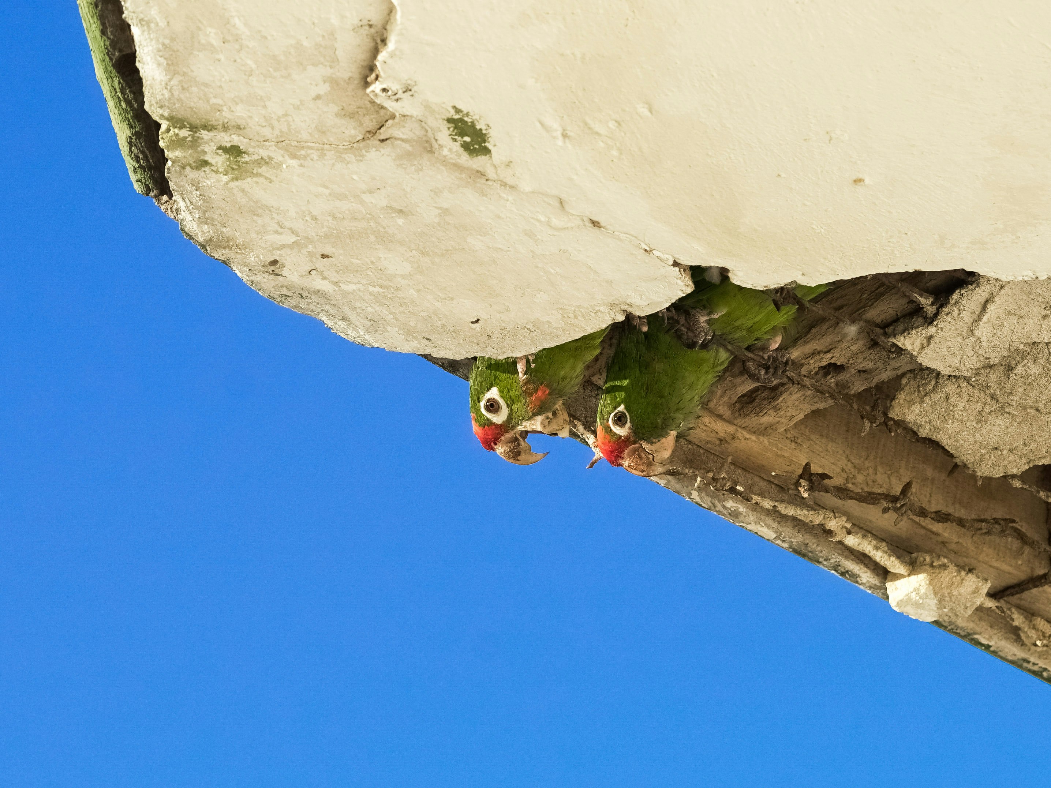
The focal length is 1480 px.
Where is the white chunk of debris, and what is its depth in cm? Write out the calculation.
Position in the image: (937, 590)
Edge pixels: (887, 590), (986, 591)
Size in the image = sqrt((986 - 887)^2 + (591 - 590)^2) = 99 px
True size ≈ 6.5 cm
Distance = focal length * true size / size in the image = 1480 * 6.5 / 99 = 97.2 cm
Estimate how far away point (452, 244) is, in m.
0.70
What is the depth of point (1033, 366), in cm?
88.1
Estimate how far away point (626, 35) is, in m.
0.59
